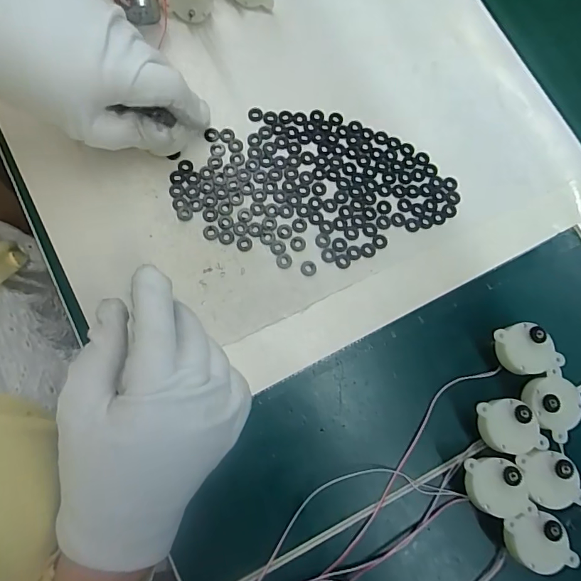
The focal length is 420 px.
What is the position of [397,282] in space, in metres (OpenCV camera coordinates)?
(0.074, -0.005, 0.296)

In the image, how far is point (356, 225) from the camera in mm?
303

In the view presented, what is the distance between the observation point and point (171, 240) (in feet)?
0.949

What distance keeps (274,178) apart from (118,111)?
0.358 feet

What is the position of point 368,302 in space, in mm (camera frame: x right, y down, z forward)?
(53, 8, 291)

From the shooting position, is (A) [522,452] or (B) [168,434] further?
(A) [522,452]

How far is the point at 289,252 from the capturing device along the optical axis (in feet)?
0.966

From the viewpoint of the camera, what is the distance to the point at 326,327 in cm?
28.5

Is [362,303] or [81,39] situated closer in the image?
[81,39]

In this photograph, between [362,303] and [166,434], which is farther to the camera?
[362,303]

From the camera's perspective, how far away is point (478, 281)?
30.3cm

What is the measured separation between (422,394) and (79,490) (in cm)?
21.0

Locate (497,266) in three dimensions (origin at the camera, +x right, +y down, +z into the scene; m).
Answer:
(0.146, -0.017, 0.306)

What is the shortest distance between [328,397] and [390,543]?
0.094m

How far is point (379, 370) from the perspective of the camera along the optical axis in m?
0.282

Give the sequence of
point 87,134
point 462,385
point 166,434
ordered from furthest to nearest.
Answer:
1. point 462,385
2. point 87,134
3. point 166,434

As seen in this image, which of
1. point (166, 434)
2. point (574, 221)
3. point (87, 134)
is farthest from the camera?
point (574, 221)

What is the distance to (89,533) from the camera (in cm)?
20.6

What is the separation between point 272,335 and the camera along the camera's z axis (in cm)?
28.1

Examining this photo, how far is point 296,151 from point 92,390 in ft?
0.693

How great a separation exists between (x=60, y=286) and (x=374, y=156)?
0.237m

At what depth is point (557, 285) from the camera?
0.308 m

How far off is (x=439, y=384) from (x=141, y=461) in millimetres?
191
